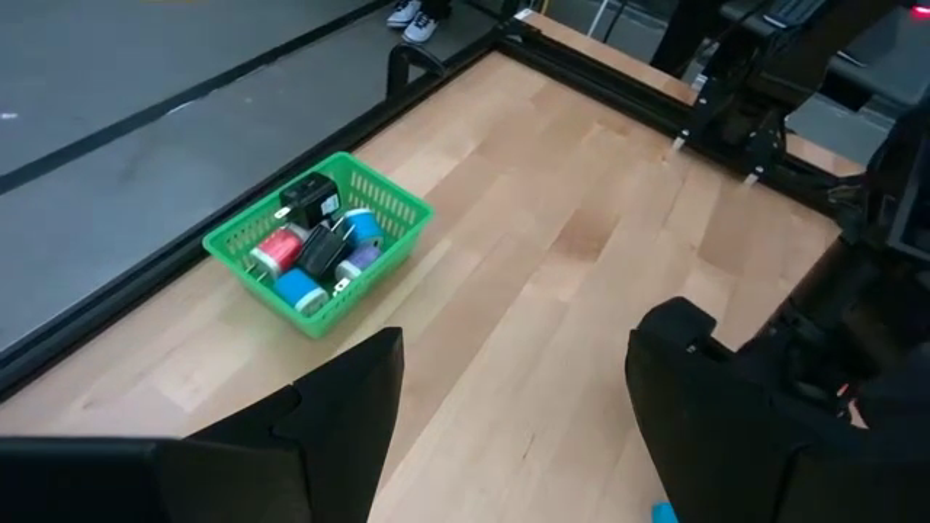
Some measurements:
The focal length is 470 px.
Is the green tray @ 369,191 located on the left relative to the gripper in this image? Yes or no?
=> Yes.
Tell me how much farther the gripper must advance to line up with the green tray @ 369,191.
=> About 34.0 centimeters.
